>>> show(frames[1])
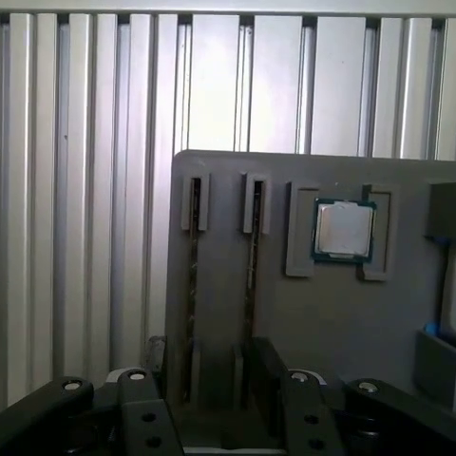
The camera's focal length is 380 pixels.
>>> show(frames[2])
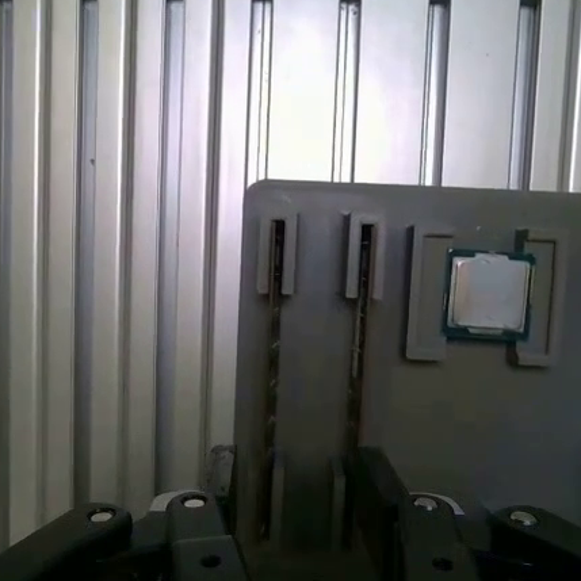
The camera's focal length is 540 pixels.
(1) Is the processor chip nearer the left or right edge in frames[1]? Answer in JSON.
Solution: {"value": "right"}
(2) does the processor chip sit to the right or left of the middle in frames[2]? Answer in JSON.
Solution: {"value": "right"}
